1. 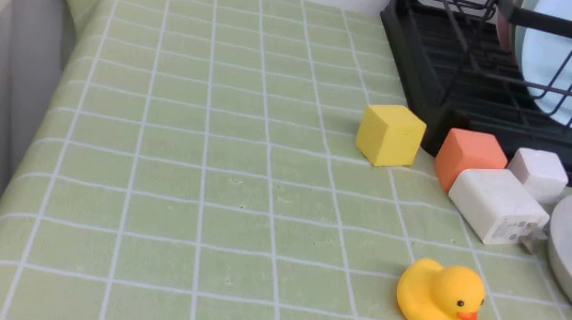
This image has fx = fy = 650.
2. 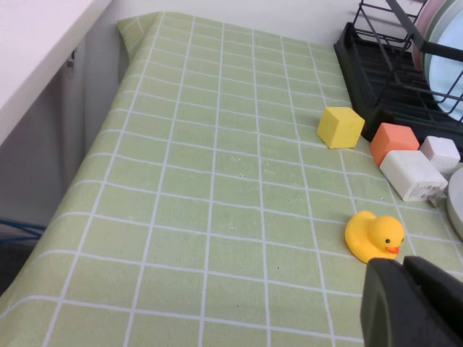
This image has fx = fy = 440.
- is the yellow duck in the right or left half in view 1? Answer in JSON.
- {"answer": "right"}
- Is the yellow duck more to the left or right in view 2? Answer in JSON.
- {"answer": "right"}
